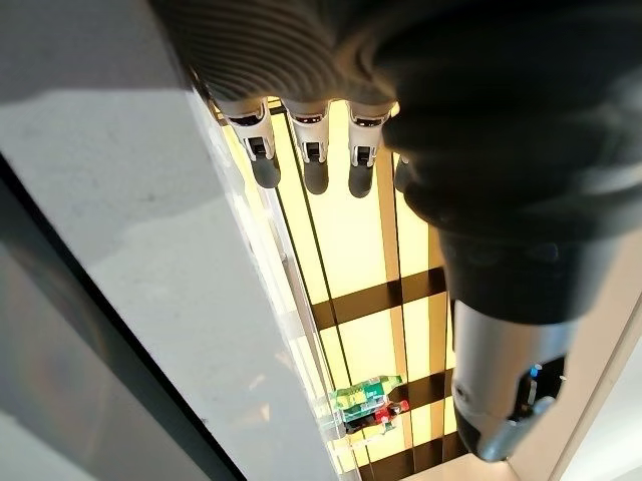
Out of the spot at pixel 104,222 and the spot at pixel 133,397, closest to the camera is the spot at pixel 104,222.
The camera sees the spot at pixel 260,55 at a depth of 0.065 m.
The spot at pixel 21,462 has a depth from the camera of 0.086 m.
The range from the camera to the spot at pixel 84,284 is 0.075 m.
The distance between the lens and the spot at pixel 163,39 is 0.043 m.
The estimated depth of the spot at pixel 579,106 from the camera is 0.046 m.
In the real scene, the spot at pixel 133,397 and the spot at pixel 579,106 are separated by 0.116 m, point to point.
